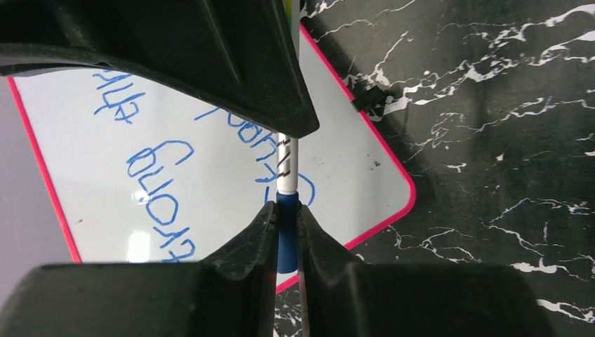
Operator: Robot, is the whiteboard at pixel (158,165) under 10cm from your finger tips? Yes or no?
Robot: no
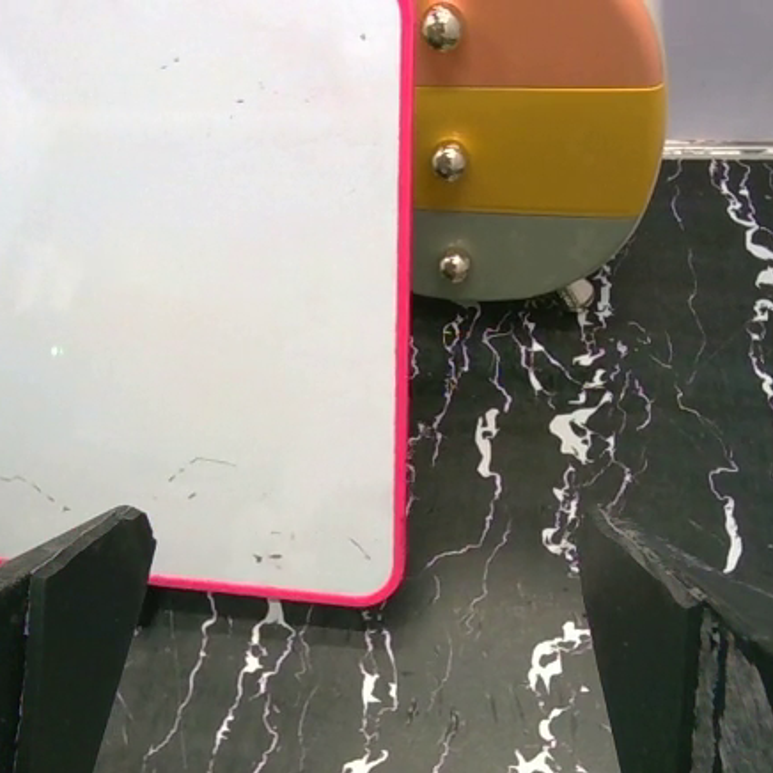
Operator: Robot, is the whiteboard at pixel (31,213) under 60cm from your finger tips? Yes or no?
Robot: yes
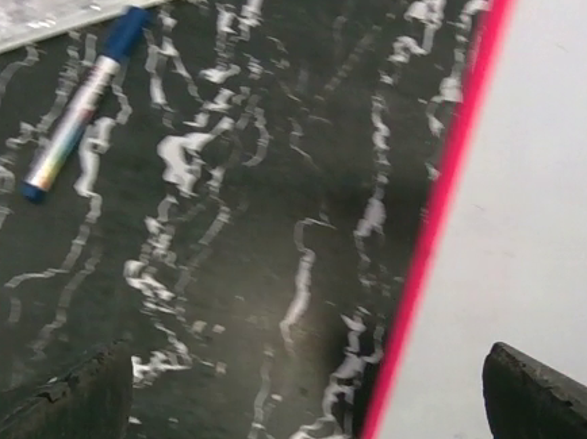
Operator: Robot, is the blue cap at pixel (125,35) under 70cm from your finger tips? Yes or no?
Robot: yes
